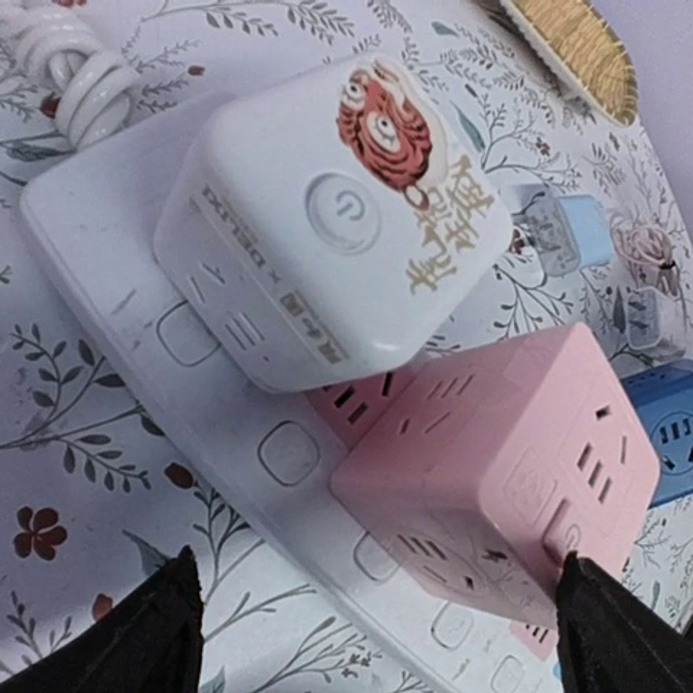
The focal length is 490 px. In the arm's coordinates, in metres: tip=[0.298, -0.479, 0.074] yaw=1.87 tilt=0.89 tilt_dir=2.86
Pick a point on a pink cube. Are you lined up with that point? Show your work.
Pink cube: pixel (498, 477)
Where the gripper would land, going straight down: (299, 559)
Offset right in the image ≈ 0.014 m
Offset up in the image ≈ 0.023 m
Image right, in the arm's axes = (cos(yaw), sin(yaw)) = (cos(1.87), sin(1.87)) = (-0.295, 0.956)
Image up, in the arm's axes = (-sin(yaw), cos(yaw)) = (-0.956, -0.295)
Move = offset right × image right + offset up × image up = 0.014 × (-0.295, 0.956) + 0.023 × (-0.956, -0.295) = (-0.026, 0.007) m
Goal = tip + move = (0.298, -0.479) + (-0.026, 0.007) = (0.272, -0.472) m
Length of the move = √((-0.026)² + 0.007²) = 0.027 m
Lined up (within 0.02 m)? 0.027 ≥ 0.02, so no
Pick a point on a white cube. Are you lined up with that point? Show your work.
White cube: pixel (332, 217)
Where the gripper would land, going straight down: (299, 559)
Offset right in the image ≈ -0.024 m, ignoring height (the point only appears right of the landing spot because of the viewpoint)
Offset up in the image ≈ 0.065 m
Image right, in the arm's axes = (cos(yaw), sin(yaw)) = (cos(1.87), sin(1.87)) = (-0.295, 0.956)
Image up, in the arm's axes = (-sin(yaw), cos(yaw)) = (-0.956, -0.295)
Move = offset right × image right + offset up × image up = -0.024 × (-0.295, 0.956) + 0.065 × (-0.956, -0.295) = (-0.055, -0.042) m
Goal = tip + move = (0.298, -0.479) + (-0.055, -0.042) = (0.243, -0.521) m
Length of the move = √((-0.055)² + (-0.042)²) = 0.069 m
Lined up (within 0.02 m)? 0.069 ≥ 0.02, so no
